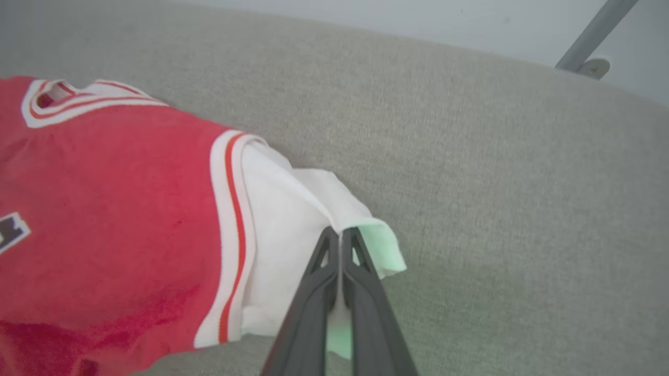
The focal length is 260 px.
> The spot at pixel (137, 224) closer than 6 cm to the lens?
no
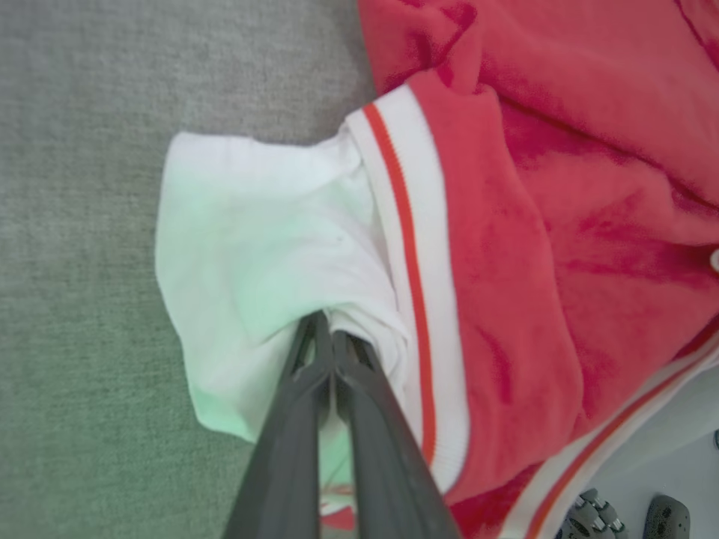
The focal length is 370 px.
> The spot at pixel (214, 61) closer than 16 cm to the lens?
yes
